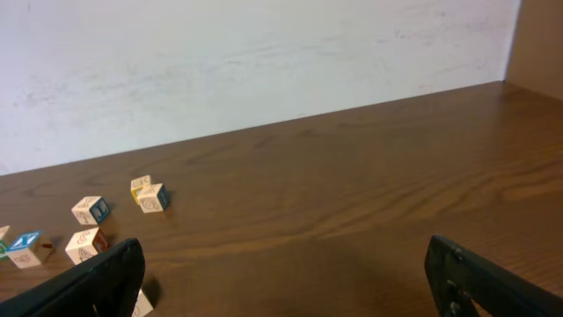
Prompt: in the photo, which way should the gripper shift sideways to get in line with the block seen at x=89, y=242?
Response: Left.

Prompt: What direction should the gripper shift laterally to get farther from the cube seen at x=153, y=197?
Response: Right.

